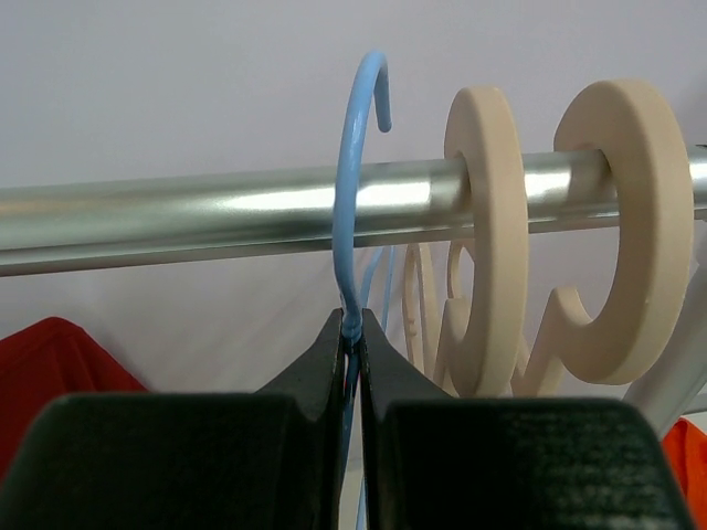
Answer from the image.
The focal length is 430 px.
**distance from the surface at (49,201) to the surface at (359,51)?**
About 24.4 cm

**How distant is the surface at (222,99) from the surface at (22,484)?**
About 29.5 cm

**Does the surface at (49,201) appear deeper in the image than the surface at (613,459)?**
Yes

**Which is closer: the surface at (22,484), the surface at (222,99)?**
The surface at (22,484)

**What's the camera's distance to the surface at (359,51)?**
About 28.5 cm

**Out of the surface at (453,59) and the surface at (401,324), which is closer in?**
The surface at (453,59)

